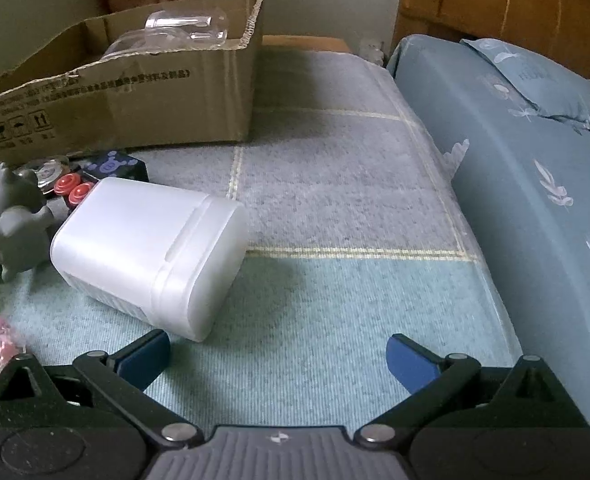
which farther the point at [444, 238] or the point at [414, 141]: the point at [414, 141]
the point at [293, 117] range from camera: 26.8 centimetres
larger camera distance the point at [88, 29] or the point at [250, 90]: the point at [88, 29]
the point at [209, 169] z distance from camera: 22.0 centimetres
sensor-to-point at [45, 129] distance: 19.5 centimetres
